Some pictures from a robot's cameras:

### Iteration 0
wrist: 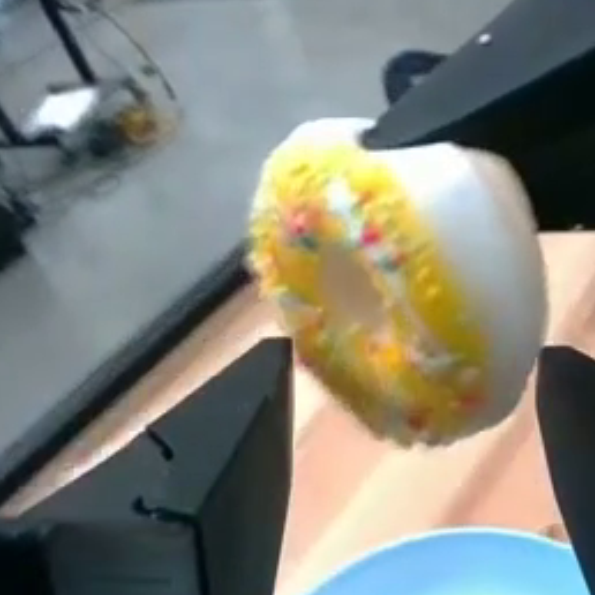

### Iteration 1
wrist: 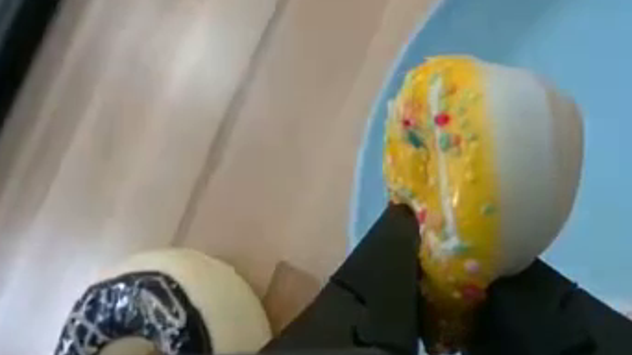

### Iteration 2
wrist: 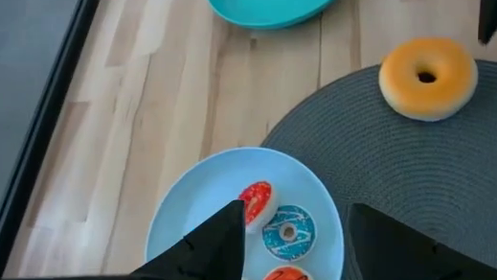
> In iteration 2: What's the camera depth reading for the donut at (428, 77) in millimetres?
284
